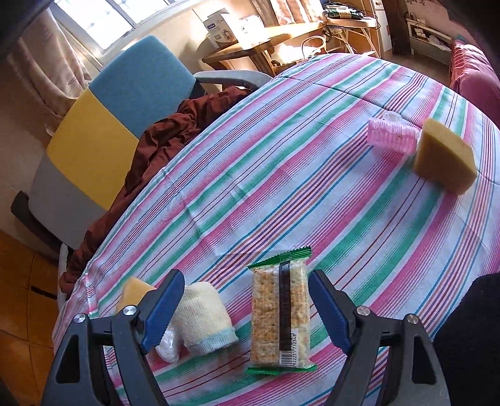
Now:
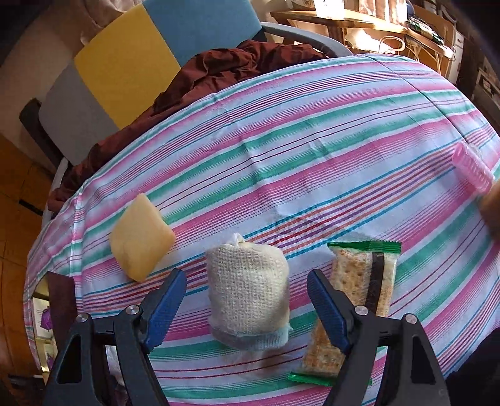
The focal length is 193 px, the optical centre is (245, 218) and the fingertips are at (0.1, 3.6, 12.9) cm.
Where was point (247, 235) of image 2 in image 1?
[199, 276]
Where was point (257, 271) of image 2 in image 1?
[191, 299]
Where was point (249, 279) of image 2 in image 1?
[188, 305]
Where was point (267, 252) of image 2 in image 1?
[196, 286]
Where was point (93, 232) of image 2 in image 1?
[104, 301]
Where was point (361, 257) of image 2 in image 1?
[269, 270]
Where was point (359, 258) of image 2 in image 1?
[267, 271]
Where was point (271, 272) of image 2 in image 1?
[199, 297]
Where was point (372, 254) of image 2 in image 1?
[279, 265]
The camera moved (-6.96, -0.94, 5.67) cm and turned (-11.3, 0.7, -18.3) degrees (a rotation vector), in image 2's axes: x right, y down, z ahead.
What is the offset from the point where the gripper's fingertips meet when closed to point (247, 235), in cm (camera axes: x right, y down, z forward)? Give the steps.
In image 1: (199, 276)
Lens distortion: small
With the camera's turn undone = (199, 276) rotated by (11.3, -0.7, 18.3) degrees = (188, 220)
Parallax in x = 188 - 247 = -59 px
Pixels from centre = 188 - 245 = -57 px
Depth = (focal length * move right - pixels from centre * move ahead) / parallax = (193 * (-6.96) - (-57) * 5.67) / (-59) = (-1343.28 - (-323.19)) / (-59) = -1020.09 / (-59) = 17.3 cm
Right of the camera = (x - centre x) * depth / focal length = (247 - 245) * 17.3 / 193 = 0.2 cm
Down from the camera = (y - centre y) * depth / focal length = (235 - 218) * 17.3 / 193 = 1.5 cm
Offset = (right, down, depth) - fingertips = (0.2, 1.5, 17.3) - (0.1, 3.6, 12.9) = (0.1, -2.1, 4.4) cm
Would the fingertips close on that exact spot? no
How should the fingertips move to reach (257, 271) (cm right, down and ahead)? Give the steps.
In image 1: (191, 299)
Lens distortion: too large to triangulate
Depth ~ 11.1 cm
Right of the camera ~ 0.7 cm
Down from the camera ~ 3.2 cm
Offset = (right, down, depth) - fingertips = (0.7, 3.2, 11.1) - (0.1, 3.6, 12.9) = (0.6, -0.4, -1.8) cm
Would the fingertips close on that exact spot? yes
